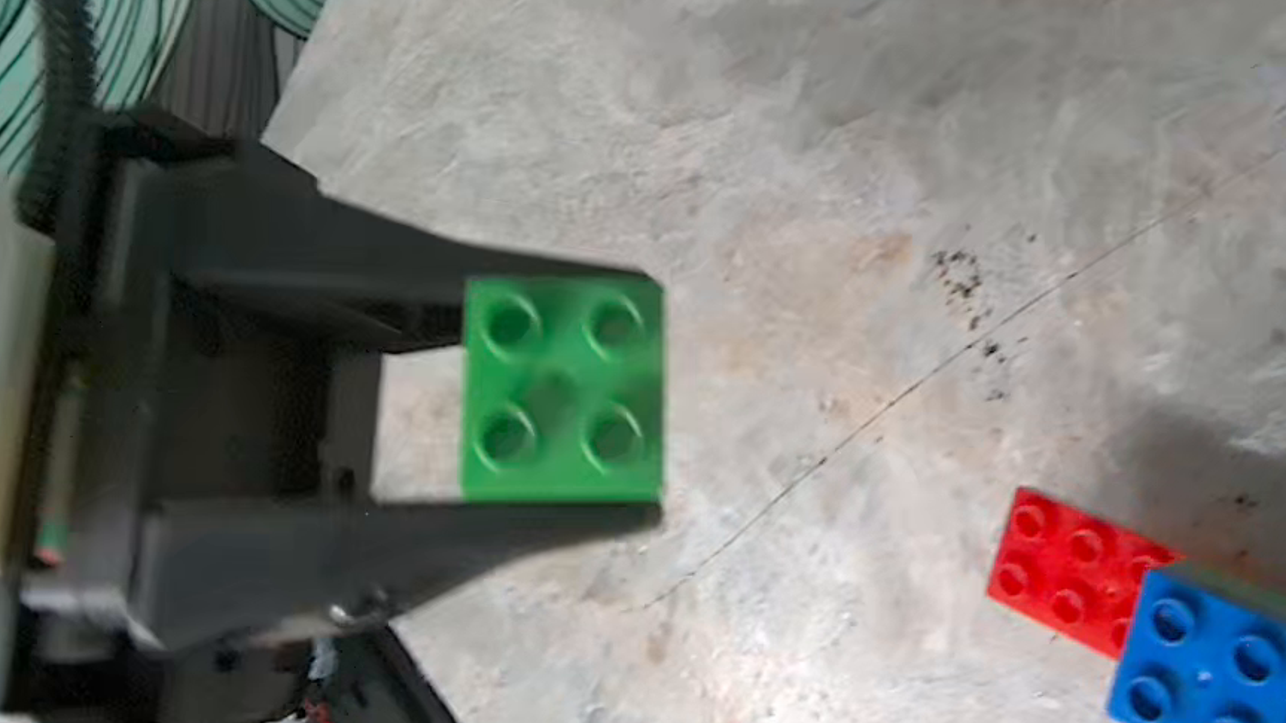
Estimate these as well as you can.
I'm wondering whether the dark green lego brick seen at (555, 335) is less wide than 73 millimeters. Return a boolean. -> true
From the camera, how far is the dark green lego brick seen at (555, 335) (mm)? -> 161
